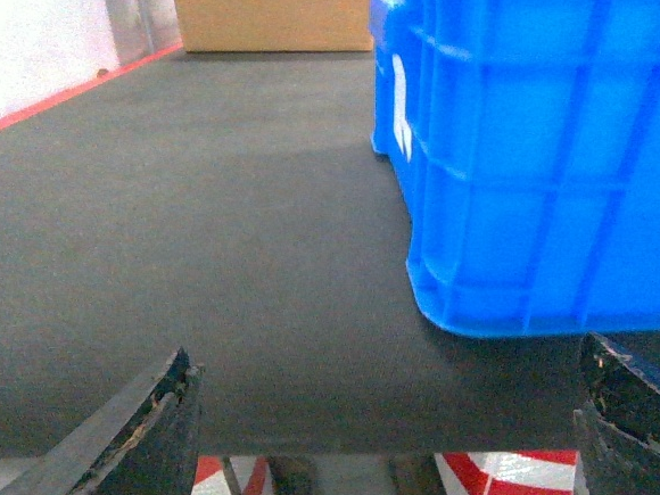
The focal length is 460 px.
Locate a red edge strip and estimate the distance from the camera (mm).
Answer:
(71, 91), 819 mm

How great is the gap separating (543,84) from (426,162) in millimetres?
64

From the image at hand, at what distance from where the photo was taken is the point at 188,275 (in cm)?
29.9

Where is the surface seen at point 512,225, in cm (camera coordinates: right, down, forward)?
(7.9, -0.9, 19.6)

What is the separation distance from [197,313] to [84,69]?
31.88 inches

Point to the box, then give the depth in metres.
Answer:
(551,151), 0.176 metres

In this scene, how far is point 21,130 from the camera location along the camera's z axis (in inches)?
24.37

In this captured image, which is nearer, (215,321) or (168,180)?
(215,321)

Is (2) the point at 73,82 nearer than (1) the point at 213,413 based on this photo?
No

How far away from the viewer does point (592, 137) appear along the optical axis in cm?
17.1

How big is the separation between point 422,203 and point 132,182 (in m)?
0.31

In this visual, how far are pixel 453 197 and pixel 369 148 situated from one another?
30.8 centimetres

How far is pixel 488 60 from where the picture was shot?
0.16 m

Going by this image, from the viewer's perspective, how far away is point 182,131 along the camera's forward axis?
582mm

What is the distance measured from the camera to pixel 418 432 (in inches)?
8.33

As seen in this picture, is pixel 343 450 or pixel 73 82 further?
pixel 73 82

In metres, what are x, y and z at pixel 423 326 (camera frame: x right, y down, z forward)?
(0.052, 0.043, 0.250)

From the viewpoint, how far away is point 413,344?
24.0cm

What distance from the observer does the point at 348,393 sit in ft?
0.73
